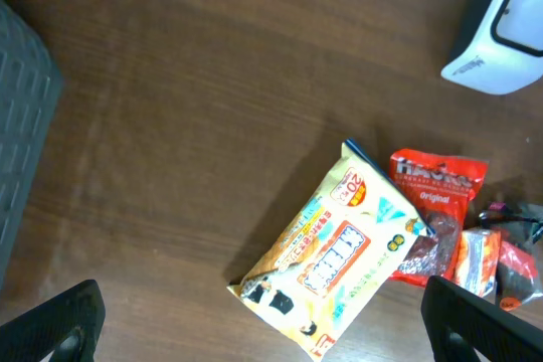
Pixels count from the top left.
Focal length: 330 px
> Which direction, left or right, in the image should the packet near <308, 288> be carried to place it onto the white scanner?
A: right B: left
A
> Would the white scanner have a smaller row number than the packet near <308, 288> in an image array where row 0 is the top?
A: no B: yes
B
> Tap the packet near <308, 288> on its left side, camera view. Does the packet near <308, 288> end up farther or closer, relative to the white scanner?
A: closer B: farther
A
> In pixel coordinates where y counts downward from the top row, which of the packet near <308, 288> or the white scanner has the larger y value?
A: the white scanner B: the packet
B
